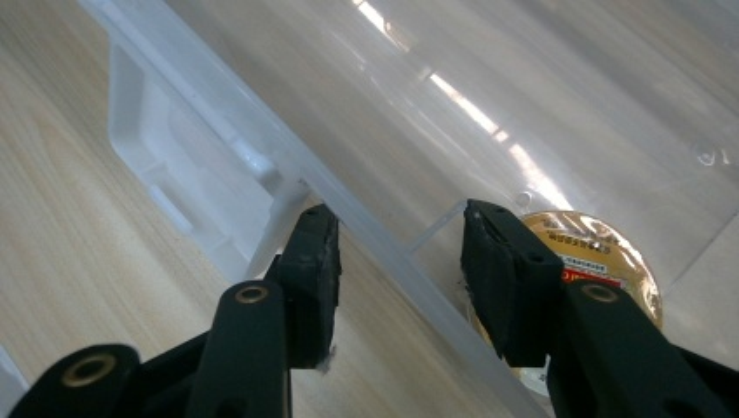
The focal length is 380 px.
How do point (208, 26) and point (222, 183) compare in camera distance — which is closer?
point (222, 183)

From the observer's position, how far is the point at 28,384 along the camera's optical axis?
6.26 inches

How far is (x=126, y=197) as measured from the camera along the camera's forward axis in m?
0.175

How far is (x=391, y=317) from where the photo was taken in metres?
0.165

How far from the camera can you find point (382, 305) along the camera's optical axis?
0.166 meters

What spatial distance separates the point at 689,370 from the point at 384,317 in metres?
0.122

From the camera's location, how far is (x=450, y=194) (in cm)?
17.6

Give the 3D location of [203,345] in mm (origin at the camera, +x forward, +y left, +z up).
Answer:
(64, 28, -23)

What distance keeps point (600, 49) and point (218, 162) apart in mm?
196

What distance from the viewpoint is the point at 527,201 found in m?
0.175

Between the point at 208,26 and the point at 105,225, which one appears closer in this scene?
the point at 105,225

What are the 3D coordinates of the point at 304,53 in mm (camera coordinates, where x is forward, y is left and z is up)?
(190, 33, 78)

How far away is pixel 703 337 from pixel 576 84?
0.417ft

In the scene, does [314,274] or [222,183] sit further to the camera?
[222,183]

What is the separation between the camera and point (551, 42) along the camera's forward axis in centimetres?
19.2

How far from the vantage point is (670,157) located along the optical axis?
0.590 ft

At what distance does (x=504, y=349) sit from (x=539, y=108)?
14.3 cm
